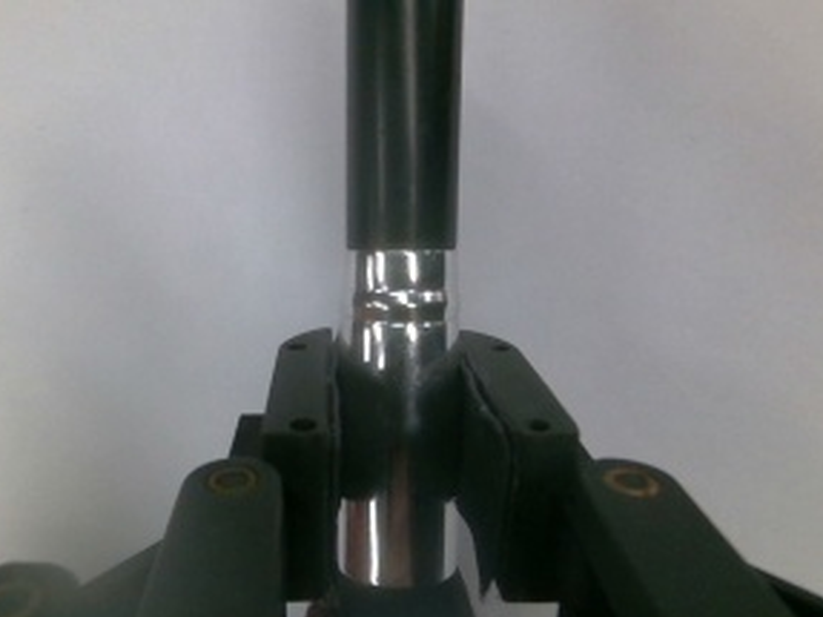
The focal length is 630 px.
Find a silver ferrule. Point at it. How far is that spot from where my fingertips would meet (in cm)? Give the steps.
Where the fingertips would meet: pixel (386, 379), depth: about 11.2 cm
Silver ferrule: pixel (400, 377), depth: about 8.0 cm
Forward = object depth - fingertip depth = 8.0 - 11.2 = -3.2 cm
Right of the fingertips: about -0.1 cm
Down from the fingertips: about -0.2 cm
Distance = sqrt(forward^2 + right^2 + down^2) = sqrt((-3.2)^2 + (-0.1)^2 + (-0.2)^2) = 3.2 cm
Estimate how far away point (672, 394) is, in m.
0.136
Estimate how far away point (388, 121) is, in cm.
7.5
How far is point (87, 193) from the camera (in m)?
0.148
